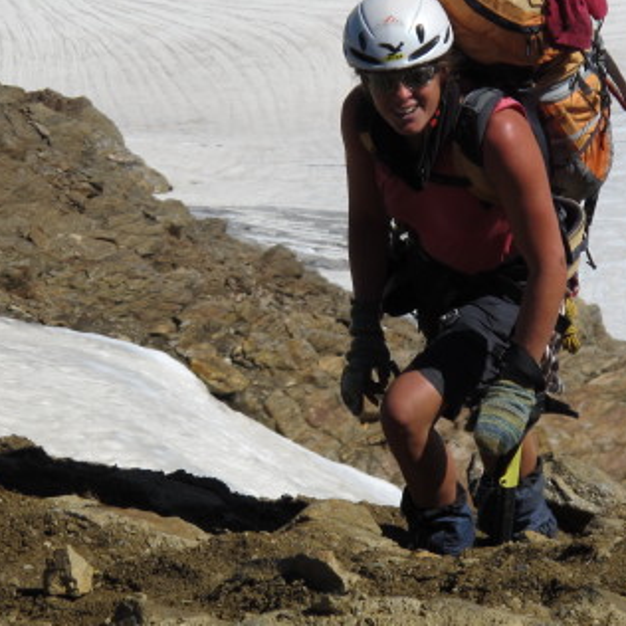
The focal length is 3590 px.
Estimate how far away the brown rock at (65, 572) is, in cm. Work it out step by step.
Edge pixels: (68, 545), (68, 598)
Real size ≈ 15.0 cm
Size in pixels = 598 − 545 = 53 px
Distance = focal length × real size ÷ size in pixels = 3590 × 15.0 ÷ 53 = 1016.0 cm
